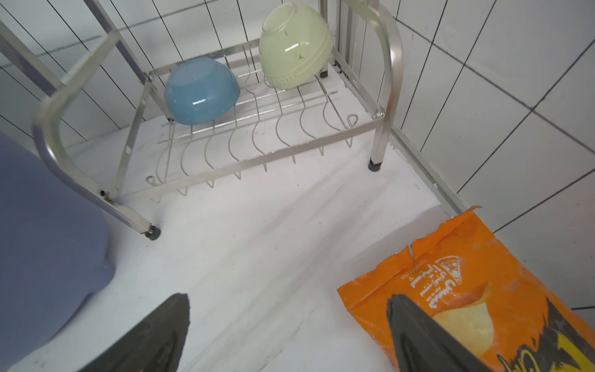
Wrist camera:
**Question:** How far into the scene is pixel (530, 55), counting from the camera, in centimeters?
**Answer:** 17.9 cm

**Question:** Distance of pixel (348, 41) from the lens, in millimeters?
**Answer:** 413 mm

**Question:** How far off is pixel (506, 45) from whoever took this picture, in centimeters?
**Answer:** 19.2 cm

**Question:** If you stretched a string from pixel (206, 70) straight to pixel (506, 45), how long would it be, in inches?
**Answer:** 13.2 in

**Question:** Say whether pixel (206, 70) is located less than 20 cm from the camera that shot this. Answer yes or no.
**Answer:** No

